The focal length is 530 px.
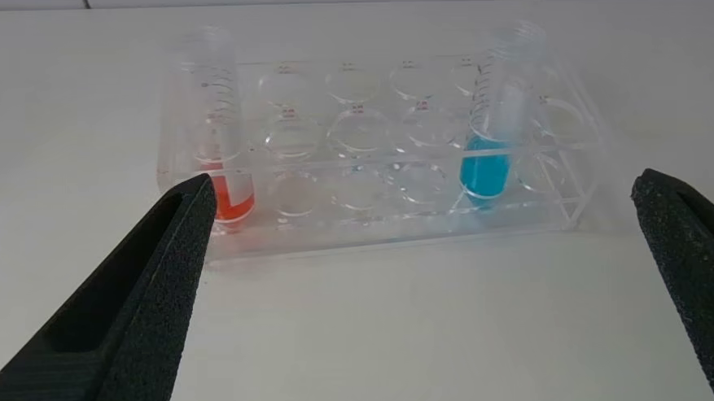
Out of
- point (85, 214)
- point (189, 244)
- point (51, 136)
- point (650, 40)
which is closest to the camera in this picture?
point (189, 244)

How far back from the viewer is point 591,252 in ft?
1.076

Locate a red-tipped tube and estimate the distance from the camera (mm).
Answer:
(218, 137), 256 mm

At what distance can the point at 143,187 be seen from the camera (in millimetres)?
343

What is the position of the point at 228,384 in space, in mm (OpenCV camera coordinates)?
(-66, 95, 272)

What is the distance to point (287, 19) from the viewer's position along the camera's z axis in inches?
17.99

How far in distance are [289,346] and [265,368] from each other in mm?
17

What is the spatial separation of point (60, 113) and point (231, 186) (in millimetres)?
182

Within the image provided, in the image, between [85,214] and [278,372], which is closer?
[278,372]

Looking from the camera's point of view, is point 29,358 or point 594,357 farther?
point 594,357

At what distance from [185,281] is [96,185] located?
0.276 m

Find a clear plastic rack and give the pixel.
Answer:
(374, 154)

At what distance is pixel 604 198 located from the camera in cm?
35.7

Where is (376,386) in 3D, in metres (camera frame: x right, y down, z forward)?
(0.011, 0.098, 0.273)

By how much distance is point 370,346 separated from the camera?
28.6 cm

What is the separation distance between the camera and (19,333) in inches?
11.17

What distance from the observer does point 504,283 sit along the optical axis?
1.024 ft

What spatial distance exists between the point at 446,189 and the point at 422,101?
85 millimetres

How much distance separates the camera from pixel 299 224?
1.061ft
